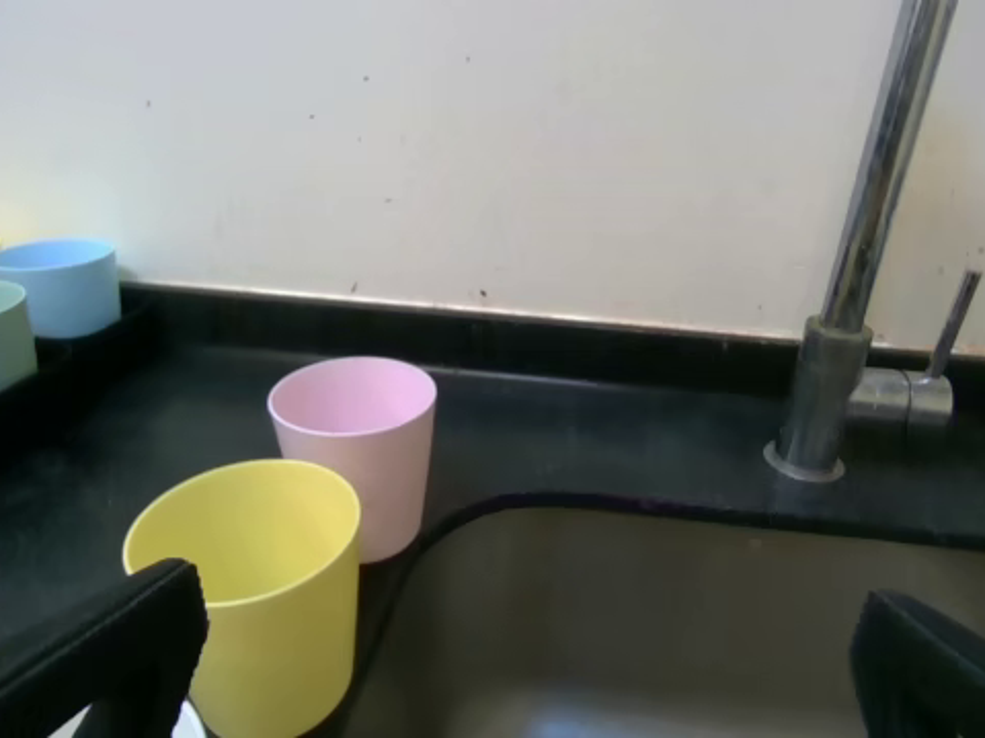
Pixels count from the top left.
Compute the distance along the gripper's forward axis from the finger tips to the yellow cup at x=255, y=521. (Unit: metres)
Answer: Around 0.131m forward.
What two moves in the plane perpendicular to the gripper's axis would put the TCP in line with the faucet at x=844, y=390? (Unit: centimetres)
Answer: To center the faucet at x=844, y=390 on the tool axis, the gripper moves 17.4cm to the right and 11.1cm down.
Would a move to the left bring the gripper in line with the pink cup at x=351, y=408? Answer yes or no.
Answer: Yes.
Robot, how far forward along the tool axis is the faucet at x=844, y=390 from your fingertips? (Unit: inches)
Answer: About 10.4in.
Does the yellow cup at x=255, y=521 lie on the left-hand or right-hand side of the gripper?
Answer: Should be left.
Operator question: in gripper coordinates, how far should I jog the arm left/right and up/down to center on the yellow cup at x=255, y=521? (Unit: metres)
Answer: Move 0.109m to the left and 0.097m down.
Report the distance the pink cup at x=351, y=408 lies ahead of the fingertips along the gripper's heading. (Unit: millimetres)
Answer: 215mm ahead.
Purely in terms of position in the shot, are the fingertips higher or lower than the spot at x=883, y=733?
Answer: In the shot, the fingertips appear higher than the spot at x=883, y=733.
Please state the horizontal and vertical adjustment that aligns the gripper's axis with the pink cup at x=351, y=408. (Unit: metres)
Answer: The gripper should go 0.092m to the left and 0.096m down.
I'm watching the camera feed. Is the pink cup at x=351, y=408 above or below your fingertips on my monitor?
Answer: The pink cup at x=351, y=408 appears above the fingertips in the shot.
